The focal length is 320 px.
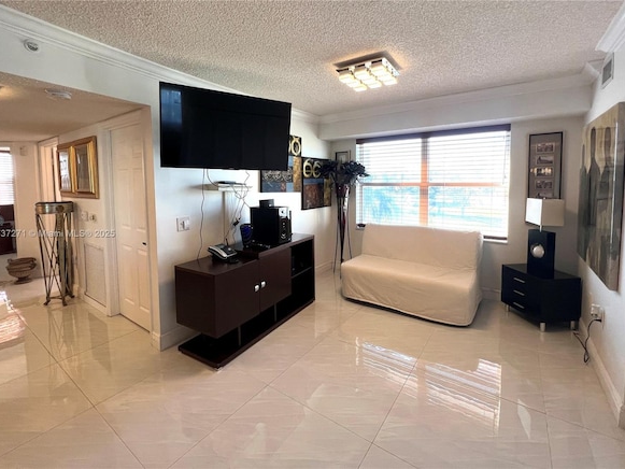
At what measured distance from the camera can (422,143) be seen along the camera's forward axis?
428 centimetres

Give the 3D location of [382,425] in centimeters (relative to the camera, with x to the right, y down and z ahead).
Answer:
(42, 114, 190)

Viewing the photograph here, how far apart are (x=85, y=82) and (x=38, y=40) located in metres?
0.30

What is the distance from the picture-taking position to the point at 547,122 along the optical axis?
3.39m

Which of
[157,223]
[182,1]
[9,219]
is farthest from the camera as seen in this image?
[9,219]

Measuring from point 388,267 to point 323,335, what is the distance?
3.92 feet

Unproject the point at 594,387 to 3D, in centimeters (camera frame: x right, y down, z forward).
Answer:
(195, 106, 215)

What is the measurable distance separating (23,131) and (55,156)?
46 centimetres

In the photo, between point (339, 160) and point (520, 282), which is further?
point (339, 160)

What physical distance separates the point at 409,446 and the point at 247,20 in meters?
2.63

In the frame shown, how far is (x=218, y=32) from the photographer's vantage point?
2103 millimetres

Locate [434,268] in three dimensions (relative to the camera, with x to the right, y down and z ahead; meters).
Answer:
(1.43, 0.40, 3.71)

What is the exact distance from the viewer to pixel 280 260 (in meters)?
3.28

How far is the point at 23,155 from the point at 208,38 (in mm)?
4453

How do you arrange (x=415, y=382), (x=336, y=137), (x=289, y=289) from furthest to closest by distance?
(x=336, y=137) → (x=289, y=289) → (x=415, y=382)

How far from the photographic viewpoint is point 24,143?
4.82 meters

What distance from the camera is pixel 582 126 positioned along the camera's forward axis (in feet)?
10.5

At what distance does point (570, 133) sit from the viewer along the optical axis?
10.8 feet

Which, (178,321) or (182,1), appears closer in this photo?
(182,1)

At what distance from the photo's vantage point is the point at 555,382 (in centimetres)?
224

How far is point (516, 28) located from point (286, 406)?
2884 millimetres

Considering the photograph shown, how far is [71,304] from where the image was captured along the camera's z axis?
13.0ft

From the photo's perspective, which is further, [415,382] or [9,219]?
[9,219]
